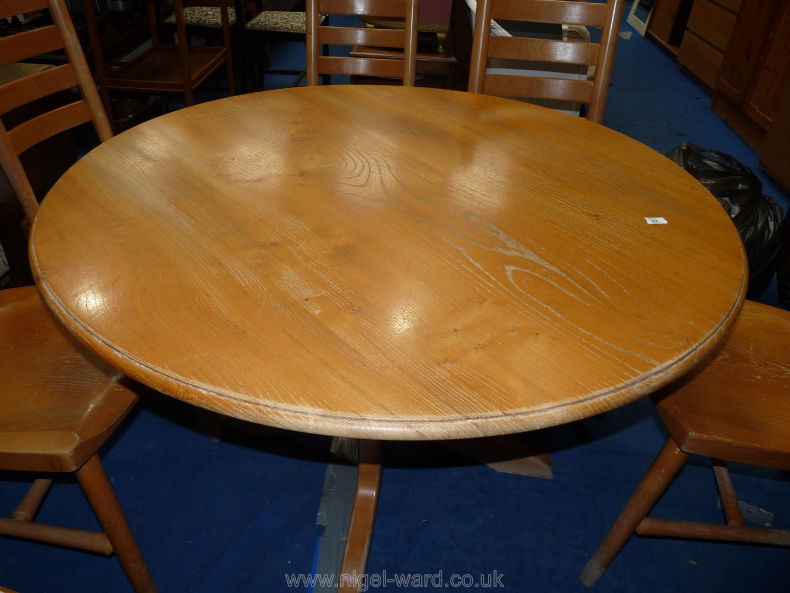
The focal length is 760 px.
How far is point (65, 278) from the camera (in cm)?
119.1
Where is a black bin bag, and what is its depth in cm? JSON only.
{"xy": [739, 207], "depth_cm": 218.5}
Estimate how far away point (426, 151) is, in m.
1.545
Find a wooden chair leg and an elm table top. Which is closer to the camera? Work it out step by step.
Wooden chair leg: at (636, 509), depth: about 146.6 cm
Elm table top: at (390, 262), depth: about 123.6 cm
Comparison: 123.6 < 146.6
Answer: elm table top
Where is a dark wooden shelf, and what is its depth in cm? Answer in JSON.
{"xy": [165, 69], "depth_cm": 300.0}
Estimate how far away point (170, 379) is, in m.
1.068
